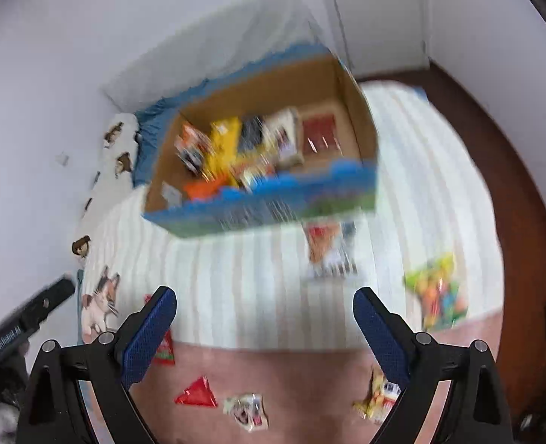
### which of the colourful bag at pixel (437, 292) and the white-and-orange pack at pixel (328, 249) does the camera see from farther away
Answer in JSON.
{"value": "white-and-orange pack"}

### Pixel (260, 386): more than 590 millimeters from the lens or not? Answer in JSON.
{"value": false}

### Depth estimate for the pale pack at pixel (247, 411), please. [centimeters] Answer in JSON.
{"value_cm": 25.6}

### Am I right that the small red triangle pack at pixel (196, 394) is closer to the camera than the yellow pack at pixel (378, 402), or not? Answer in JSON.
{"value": false}

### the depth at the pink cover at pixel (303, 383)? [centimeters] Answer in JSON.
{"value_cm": 25.3}

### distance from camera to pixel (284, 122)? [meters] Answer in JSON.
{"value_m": 0.383}

